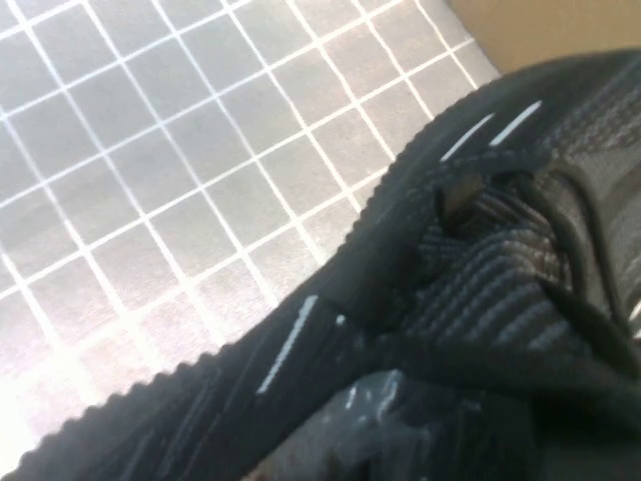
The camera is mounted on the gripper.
lens-to-point at (98, 360) distance - 0.343 metres.
the point at (101, 239) z-depth - 0.356 metres.
line length the point at (101, 239) to the point at (383, 155) - 0.182 metres.
the point at (122, 28) ↔ the point at (98, 360) distance - 0.207 metres.
